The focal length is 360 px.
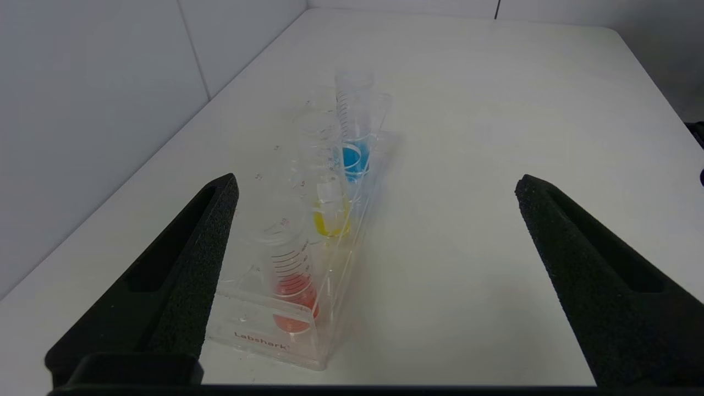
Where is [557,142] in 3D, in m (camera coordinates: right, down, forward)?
(0.242, -0.061, 0.408)

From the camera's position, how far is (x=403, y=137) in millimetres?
422

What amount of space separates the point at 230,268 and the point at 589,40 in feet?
2.251

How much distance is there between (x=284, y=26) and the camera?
670mm

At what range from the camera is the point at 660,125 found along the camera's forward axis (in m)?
0.427

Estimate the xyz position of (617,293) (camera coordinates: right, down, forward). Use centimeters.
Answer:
(5.7, 2.1, 7.4)

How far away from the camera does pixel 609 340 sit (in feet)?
0.250

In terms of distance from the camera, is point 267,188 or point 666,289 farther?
point 267,188

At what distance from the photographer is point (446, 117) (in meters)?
0.451

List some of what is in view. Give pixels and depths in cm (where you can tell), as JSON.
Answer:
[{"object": "yellow tube", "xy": [330, 218], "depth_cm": 28.4}, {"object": "red tube", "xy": [293, 297]}]

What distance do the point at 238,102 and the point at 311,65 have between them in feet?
0.467

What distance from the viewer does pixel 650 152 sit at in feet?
1.286

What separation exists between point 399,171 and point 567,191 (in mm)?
167

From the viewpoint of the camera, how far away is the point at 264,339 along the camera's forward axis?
23.8 cm

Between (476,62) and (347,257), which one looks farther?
(476,62)

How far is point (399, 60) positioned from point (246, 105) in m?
0.254

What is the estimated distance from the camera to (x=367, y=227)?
0.326m

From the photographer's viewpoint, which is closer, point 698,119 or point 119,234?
point 119,234
